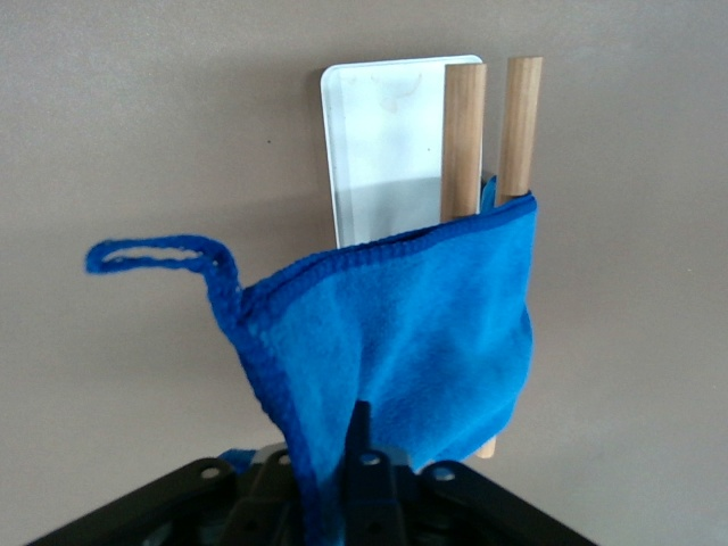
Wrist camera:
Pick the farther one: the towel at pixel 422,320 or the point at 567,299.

The point at 567,299

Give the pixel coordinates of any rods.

464,137

